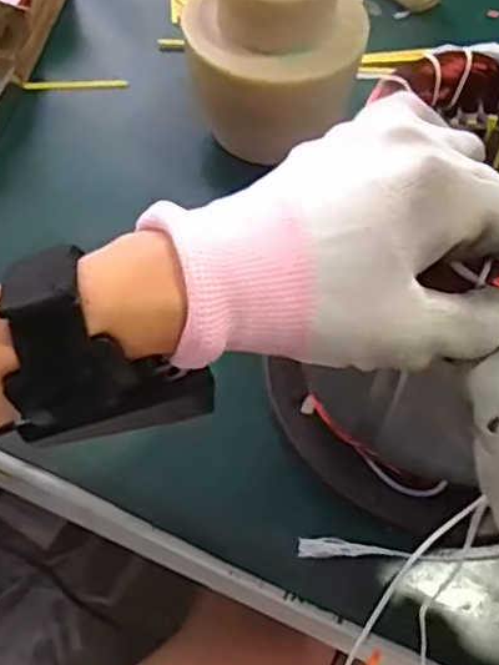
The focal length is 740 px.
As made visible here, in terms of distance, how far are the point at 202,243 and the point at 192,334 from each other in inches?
1.07

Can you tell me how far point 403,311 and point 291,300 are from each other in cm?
3.5

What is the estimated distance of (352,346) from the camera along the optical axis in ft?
0.743

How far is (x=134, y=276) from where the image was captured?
0.724 ft

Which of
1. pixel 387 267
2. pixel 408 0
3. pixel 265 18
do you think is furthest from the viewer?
pixel 408 0

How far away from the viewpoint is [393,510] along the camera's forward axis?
374 mm

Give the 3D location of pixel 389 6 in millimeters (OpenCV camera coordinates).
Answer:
(113, -263, 591)

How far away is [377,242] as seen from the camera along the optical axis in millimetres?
219

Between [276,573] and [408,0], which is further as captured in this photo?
[408,0]

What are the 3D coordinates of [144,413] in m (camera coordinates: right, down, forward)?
(-0.039, 0.030, 0.278)

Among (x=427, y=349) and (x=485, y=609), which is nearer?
(x=427, y=349)

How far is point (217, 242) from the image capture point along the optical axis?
22.0 cm

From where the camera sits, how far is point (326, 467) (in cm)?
39.0

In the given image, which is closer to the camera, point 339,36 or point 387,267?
point 387,267

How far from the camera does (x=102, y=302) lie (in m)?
0.216

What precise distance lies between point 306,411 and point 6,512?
0.809 metres

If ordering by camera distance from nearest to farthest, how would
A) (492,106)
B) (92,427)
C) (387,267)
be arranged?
(387,267) < (92,427) < (492,106)

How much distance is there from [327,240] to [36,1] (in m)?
0.437

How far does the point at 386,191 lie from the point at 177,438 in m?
0.220

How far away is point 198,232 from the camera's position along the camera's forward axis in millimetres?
222

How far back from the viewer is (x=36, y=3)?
0.553 meters

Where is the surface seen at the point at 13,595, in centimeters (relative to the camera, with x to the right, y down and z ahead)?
(-32.8, 36.5, 104.8)

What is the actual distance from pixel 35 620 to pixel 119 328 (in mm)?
936
